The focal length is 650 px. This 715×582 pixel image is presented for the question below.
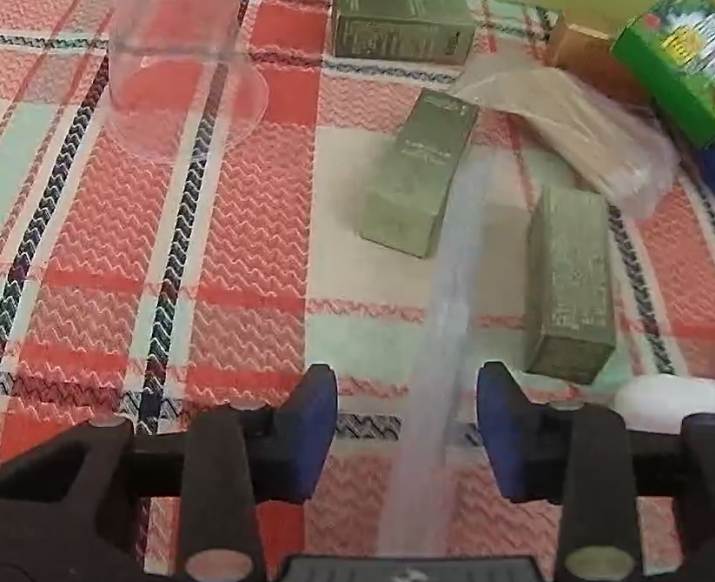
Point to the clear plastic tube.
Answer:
(453, 242)

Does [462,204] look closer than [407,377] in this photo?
No

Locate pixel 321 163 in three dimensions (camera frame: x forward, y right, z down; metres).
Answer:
(0.230, -0.013, -0.046)

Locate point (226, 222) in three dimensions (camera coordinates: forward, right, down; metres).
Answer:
(0.210, -0.043, -0.022)

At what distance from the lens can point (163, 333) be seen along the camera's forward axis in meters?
0.182

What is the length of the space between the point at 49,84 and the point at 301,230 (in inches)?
5.12

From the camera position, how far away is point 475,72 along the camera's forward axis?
0.266 m

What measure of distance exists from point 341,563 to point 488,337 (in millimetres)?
136

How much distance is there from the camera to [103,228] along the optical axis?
7.92 inches

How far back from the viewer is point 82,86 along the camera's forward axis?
0.784 ft

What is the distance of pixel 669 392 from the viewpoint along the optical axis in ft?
0.533

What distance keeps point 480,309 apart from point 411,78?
0.390 ft

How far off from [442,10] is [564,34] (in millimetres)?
57

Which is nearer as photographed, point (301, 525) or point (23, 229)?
point (301, 525)

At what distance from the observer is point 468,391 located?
0.181 m

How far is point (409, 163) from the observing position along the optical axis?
209 millimetres

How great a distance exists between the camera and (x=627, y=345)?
19.6 centimetres

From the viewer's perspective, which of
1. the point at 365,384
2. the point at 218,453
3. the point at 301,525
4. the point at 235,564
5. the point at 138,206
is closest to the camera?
the point at 235,564
